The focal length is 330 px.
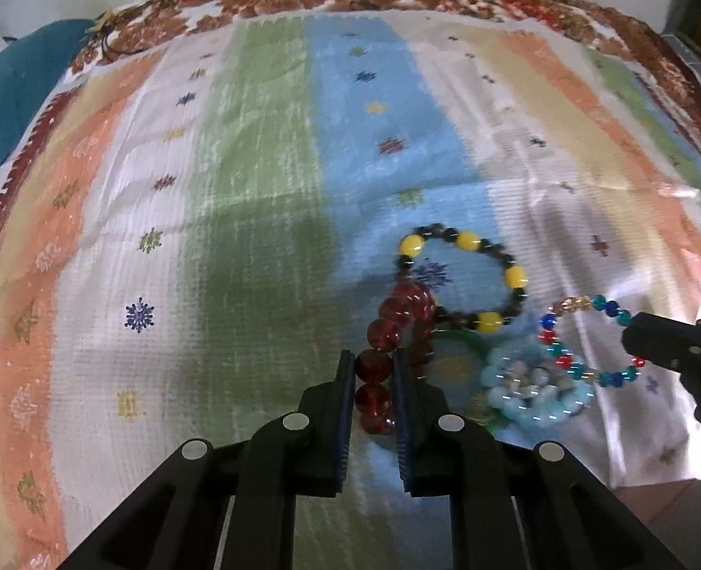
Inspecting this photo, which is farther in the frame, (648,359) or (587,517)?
(648,359)

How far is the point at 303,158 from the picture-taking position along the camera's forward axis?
238mm

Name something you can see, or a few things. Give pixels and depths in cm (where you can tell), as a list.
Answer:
- multicolour bracelet (577,343)
- striped cloth (259,169): 23.4 cm
- yellow-and-black bracelet (465,279)

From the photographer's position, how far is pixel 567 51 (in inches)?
15.23

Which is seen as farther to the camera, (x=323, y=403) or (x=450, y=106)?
(x=450, y=106)

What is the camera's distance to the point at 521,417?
143mm

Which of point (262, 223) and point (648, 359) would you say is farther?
point (262, 223)

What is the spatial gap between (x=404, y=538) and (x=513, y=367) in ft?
0.35

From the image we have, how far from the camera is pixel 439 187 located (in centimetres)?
22.3

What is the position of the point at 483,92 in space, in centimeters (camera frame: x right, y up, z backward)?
(13.9, 20.6, -28.6)

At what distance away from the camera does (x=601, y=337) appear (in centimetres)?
17.1

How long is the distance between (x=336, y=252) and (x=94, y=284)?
181mm

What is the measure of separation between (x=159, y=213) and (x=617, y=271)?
0.35 metres

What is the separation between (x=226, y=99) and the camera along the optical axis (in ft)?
0.90

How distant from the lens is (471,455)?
0.06 m

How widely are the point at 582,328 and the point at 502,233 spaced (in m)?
0.09

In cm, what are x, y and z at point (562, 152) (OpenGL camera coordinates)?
(20.0, 12.7, -24.7)

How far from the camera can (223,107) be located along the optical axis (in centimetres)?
26.8
